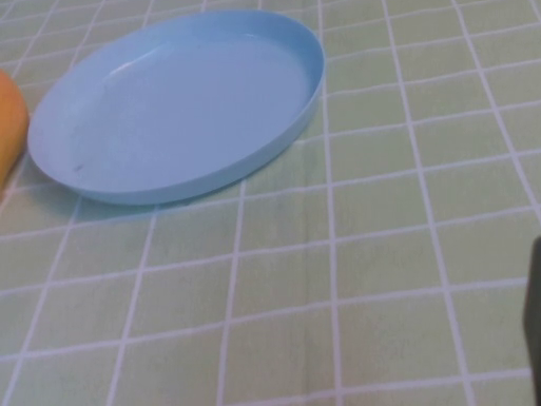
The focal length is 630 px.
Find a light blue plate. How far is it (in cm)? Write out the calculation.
Pixel: (180, 101)
Endpoints: (32, 158), (324, 61)
Apparent size = √((324 − 32)² + (158 − 61)²) = 308 px
Actual size ≈ 18.0 cm
Depth = focal length × actual size / apparent size = 630 × 18.0 / 308 = 36.8 cm
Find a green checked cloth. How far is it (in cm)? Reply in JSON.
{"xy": [475, 111], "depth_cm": 36.1}
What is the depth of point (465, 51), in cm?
40.8
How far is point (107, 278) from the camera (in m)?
0.304
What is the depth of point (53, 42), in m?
0.496
